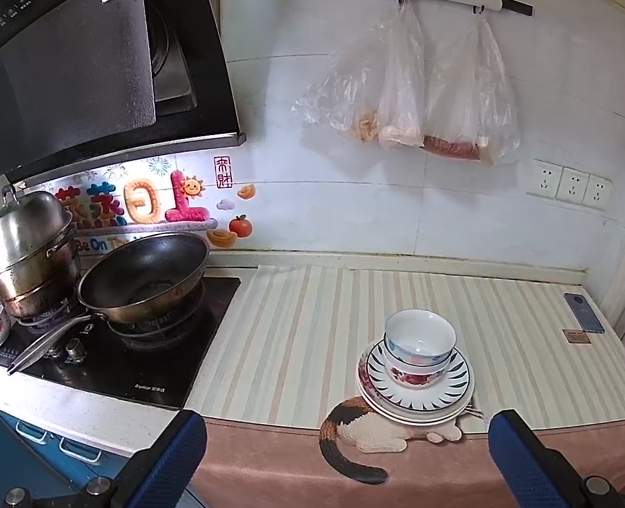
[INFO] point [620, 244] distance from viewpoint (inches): 26
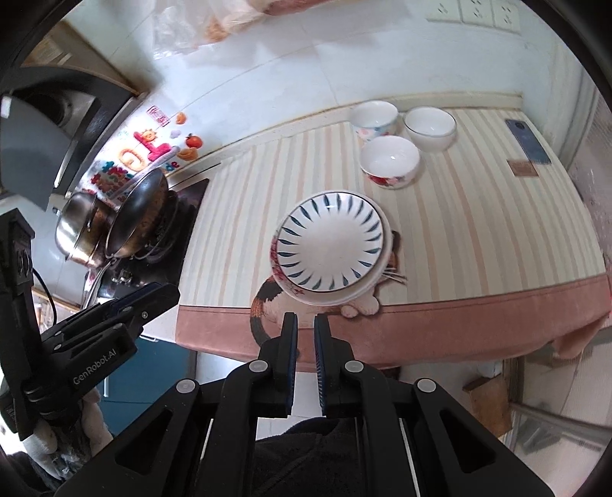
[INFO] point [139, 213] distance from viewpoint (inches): 25
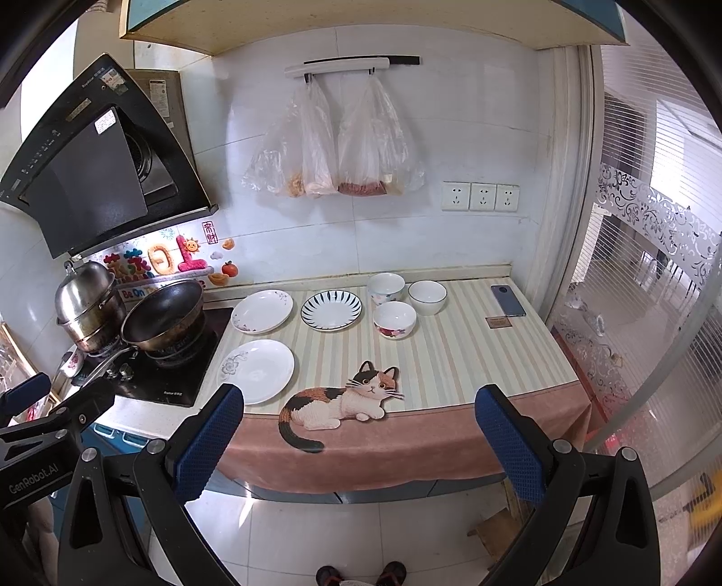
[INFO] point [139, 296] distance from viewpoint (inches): 36
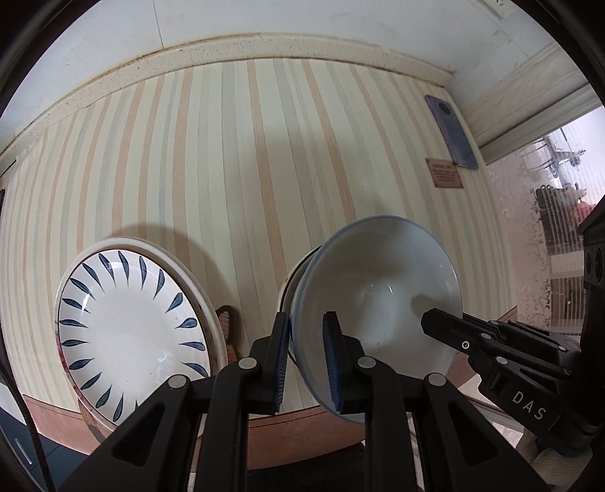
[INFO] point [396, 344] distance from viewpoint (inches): 6
